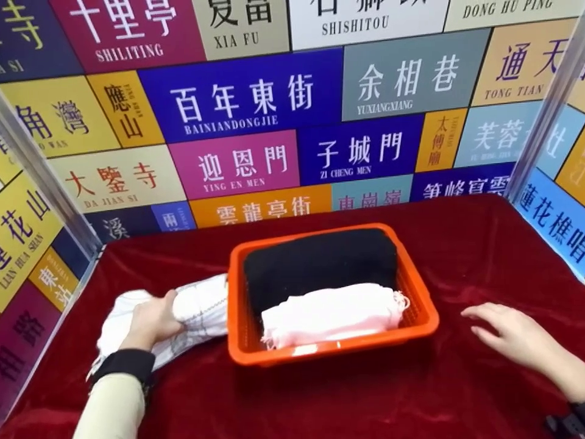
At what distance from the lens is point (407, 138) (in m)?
0.81

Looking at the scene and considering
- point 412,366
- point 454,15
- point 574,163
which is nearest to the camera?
point 412,366

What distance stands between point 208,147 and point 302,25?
342 mm

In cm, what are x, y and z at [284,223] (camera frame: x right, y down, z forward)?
(-2.3, 1.2, 90.2)

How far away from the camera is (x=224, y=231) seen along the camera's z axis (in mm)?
902

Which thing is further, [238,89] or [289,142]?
[289,142]

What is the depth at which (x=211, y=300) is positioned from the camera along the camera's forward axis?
0.60 meters

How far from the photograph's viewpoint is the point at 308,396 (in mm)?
540

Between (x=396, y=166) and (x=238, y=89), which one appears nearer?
(x=238, y=89)

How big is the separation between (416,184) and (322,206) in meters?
0.27

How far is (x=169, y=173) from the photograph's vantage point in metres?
0.82

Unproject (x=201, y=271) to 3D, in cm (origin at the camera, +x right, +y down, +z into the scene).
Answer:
(-22.3, 12.8, 78.6)

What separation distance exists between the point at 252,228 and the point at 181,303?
0.34m

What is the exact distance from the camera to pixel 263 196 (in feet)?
2.92

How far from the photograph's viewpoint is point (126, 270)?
0.81m

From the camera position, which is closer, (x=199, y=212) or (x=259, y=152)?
(x=259, y=152)

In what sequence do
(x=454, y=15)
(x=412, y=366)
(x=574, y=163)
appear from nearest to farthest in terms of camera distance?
(x=412, y=366) < (x=454, y=15) < (x=574, y=163)

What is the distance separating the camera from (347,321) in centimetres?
50.2

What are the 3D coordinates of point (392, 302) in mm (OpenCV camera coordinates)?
(166, 137, 528)

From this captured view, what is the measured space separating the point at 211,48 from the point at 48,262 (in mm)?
624

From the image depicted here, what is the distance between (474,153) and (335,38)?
488 mm

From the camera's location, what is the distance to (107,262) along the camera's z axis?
0.84 metres

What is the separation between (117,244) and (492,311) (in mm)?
880
